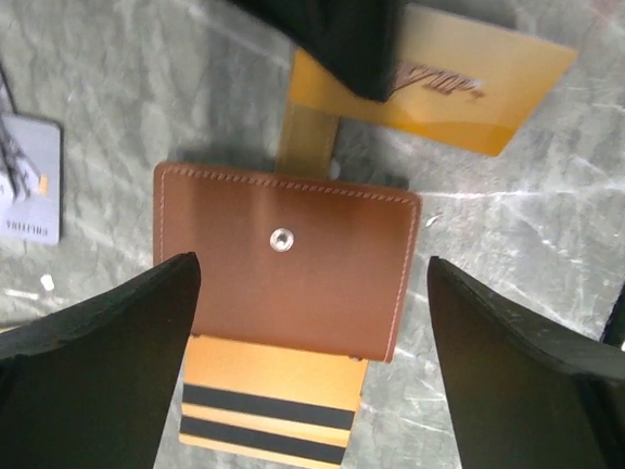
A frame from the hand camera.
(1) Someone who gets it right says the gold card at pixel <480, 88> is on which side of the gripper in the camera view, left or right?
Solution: right
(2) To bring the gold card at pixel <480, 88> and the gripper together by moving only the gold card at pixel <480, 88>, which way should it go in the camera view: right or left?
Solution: left
